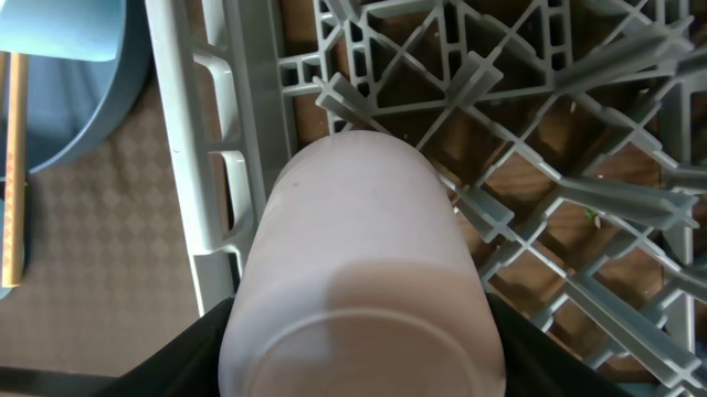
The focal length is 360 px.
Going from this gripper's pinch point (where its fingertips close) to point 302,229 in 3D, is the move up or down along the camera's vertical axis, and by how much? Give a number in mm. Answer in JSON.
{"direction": "up", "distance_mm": 28}

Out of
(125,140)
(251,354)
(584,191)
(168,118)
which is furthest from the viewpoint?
(125,140)

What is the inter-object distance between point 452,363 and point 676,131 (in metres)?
0.188

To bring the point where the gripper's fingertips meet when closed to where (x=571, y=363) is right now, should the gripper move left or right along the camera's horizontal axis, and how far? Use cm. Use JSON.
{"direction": "right", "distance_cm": 3.8}

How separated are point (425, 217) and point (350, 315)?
31 mm

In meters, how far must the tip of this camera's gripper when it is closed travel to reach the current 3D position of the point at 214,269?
0.073

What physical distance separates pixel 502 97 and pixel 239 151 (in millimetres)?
134

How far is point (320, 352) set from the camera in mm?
65

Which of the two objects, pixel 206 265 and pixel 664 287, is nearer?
pixel 206 265

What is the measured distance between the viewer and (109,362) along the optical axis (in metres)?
0.269

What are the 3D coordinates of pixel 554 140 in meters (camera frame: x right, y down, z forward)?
(0.113, -0.031, 0.198)

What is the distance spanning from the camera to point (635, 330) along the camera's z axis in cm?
13.5

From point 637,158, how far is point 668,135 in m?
0.017

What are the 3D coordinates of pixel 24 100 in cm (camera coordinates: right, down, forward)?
(-18.7, -5.5, 20.4)

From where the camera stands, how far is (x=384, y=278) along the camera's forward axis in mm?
66

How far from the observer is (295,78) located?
210 mm

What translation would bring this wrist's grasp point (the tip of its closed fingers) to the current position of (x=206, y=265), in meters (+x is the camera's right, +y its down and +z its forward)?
(-0.056, -0.008, 0.044)

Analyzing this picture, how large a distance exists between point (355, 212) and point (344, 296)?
0.021m

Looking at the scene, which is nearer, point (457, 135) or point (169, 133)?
point (169, 133)

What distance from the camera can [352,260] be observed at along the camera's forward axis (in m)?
0.068

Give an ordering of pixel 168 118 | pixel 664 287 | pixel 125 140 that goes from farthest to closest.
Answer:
1. pixel 125 140
2. pixel 664 287
3. pixel 168 118

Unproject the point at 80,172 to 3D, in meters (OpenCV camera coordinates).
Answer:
(-0.191, -0.017, 0.252)

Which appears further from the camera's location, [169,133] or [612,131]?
[612,131]

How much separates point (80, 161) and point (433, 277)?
0.912 ft

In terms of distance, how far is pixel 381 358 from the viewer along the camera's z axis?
0.064 m

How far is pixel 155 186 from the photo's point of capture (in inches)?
9.55

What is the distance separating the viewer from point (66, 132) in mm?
246
